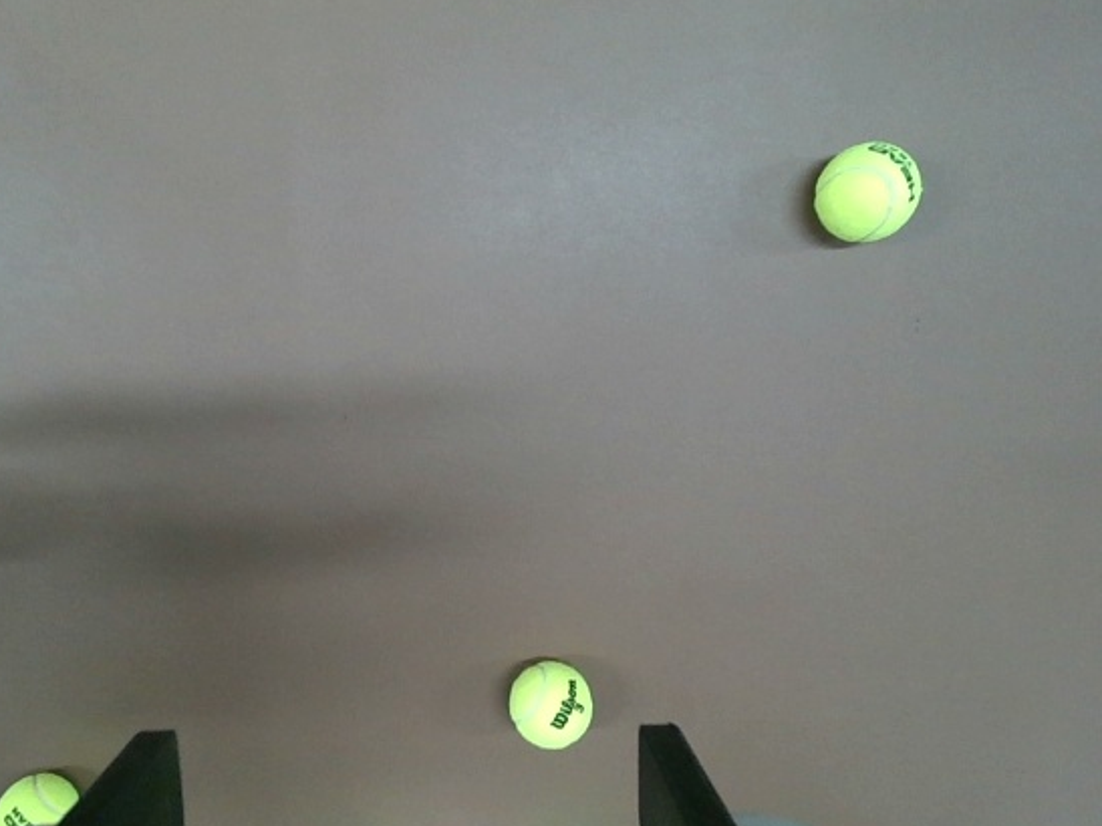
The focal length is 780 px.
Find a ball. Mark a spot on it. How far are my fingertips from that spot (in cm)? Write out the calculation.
Where the fingertips would meet: pixel (410, 738), depth ≈ 16.4 cm
Ball: pixel (871, 184), depth ≈ 51.3 cm
Ahead = object depth - fingertip depth = 51.3 - 16.4 = 34.9 cm
Right of the fingertips ≈ 28.2 cm
Down from the fingertips ≈ -23.9 cm
Distance = √(ahead² + right² + down²) = √(34.9² + 28.2² + (-23.9)²) = 50.8 cm
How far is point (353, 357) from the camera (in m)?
0.611
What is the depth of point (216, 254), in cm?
59.5
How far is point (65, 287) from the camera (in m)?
0.604
